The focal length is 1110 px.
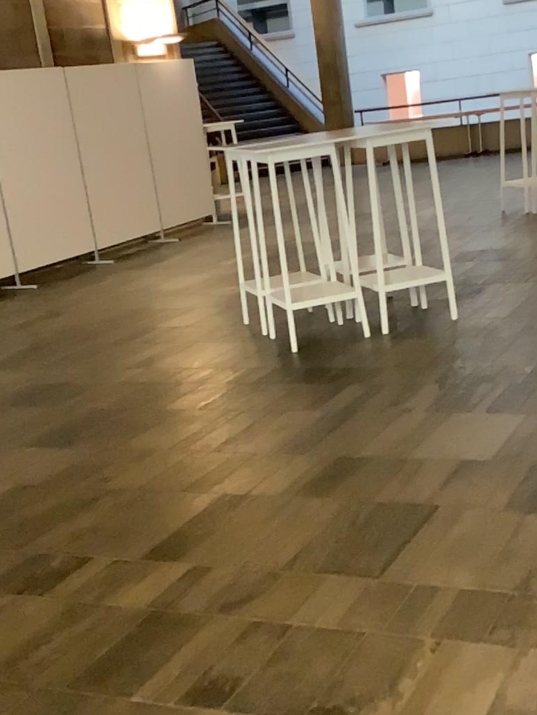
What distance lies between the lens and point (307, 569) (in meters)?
3.47

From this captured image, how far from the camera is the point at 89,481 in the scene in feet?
14.9

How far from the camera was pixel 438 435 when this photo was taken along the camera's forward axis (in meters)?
4.57

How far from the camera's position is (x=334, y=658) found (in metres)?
2.92

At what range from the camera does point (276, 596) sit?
332 cm

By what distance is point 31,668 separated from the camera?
3.08m

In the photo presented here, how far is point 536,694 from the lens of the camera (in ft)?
8.56

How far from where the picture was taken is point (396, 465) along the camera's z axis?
14.0 ft
